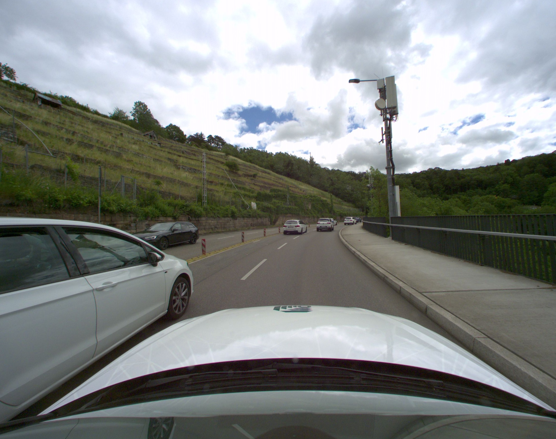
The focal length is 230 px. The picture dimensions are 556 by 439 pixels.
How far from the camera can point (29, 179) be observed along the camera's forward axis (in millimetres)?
11481

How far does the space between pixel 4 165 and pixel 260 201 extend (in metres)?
34.7

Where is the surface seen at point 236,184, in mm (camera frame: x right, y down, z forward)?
(-8402, -7103, 48114)

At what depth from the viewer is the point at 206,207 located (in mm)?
25231

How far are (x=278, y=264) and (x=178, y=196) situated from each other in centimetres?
2032

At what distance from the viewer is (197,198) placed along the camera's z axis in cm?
2515

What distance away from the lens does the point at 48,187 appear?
11095 millimetres

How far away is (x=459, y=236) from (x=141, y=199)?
1932 cm

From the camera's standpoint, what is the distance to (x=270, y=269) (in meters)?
7.09

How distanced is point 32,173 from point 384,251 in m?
16.5

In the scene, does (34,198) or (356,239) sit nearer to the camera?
(34,198)

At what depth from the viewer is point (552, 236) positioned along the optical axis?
13.1 ft

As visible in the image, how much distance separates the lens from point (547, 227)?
160 inches

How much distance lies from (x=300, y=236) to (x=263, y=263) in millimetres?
12164

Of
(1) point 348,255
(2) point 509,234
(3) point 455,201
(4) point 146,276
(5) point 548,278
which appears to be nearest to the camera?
(4) point 146,276

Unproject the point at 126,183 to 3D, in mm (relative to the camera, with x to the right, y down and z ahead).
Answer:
(-12292, -2860, 19376)

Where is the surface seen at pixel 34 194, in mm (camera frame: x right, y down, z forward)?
(-10488, -1073, 10482)

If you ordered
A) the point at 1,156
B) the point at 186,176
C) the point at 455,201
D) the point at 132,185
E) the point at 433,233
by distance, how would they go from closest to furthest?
the point at 433,233 < the point at 1,156 < the point at 132,185 < the point at 186,176 < the point at 455,201

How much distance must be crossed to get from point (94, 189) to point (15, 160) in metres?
3.62

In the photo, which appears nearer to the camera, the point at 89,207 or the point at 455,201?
the point at 89,207

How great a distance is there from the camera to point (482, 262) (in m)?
5.75

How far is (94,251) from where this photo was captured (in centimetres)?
246

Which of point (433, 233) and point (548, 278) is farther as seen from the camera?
point (433, 233)
